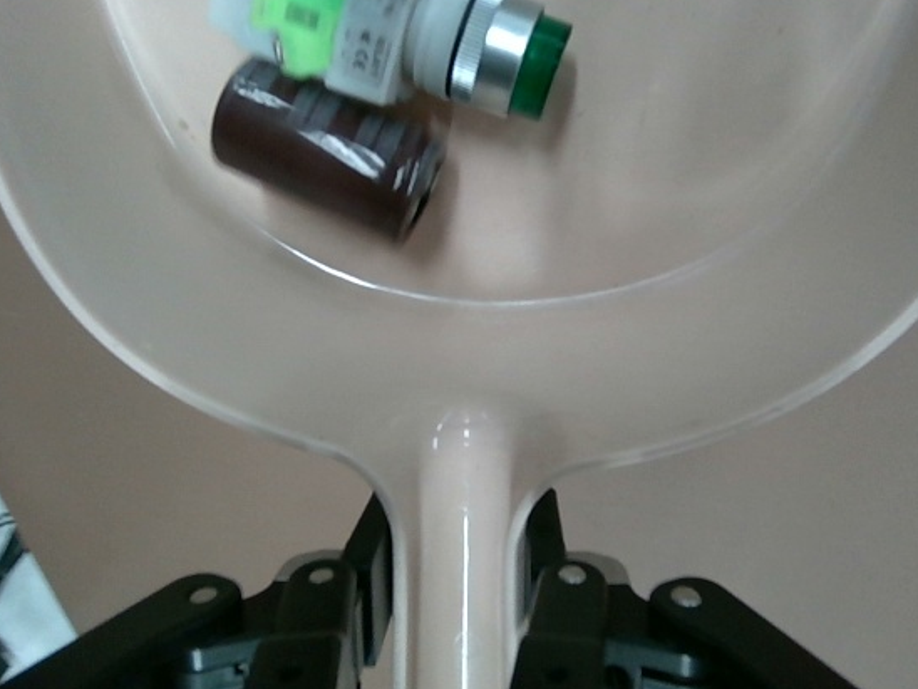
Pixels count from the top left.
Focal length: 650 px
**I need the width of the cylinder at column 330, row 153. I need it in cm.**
3.1 centimetres.

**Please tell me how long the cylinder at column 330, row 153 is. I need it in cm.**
6.0 centimetres.

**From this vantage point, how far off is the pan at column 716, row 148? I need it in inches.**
7.1 inches.

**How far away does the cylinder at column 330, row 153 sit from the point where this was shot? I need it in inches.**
6.9 inches.

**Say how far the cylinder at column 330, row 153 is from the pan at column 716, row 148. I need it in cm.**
10.6 centimetres.

